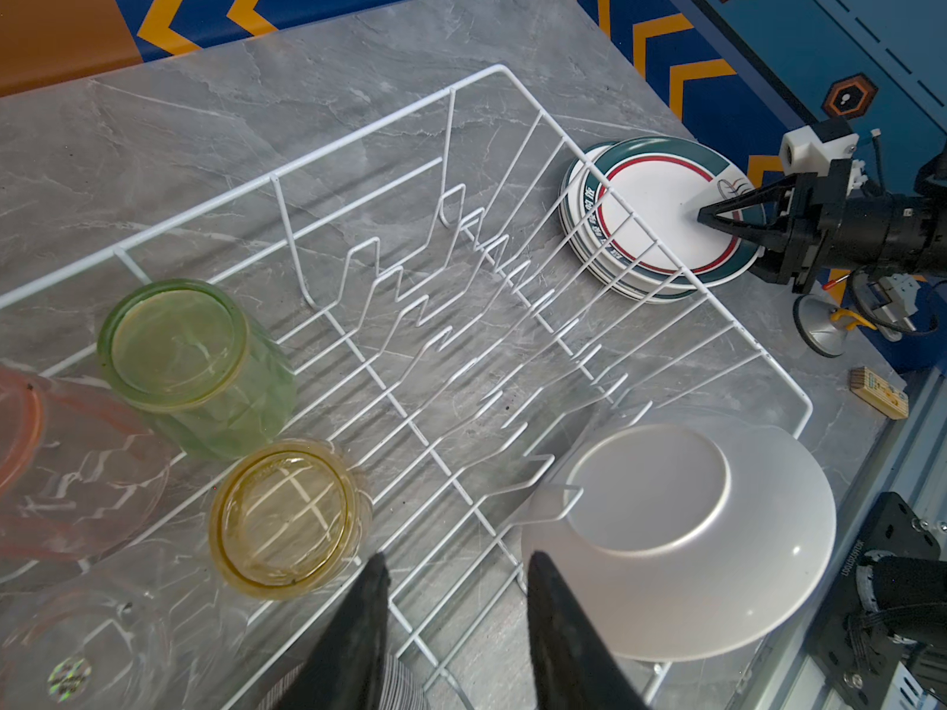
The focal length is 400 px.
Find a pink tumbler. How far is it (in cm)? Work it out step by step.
Location: (37, 468)
Edges: (10, 554), (47, 379)
Size in the image = sqrt((47 - 10)**2 + (554 - 379)**2) = 179 px
Physical size ~ 8.0 cm
Depth = focal length * physical size / size in the image = 400 * 8.0 / 179 = 17.9 cm
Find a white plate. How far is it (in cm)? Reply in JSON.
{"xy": [689, 547], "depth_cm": 20.3}
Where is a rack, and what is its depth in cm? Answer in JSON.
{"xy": [452, 337], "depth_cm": 35.2}
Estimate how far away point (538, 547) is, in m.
0.262
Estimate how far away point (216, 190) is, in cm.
34.2
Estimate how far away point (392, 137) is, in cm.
40.7
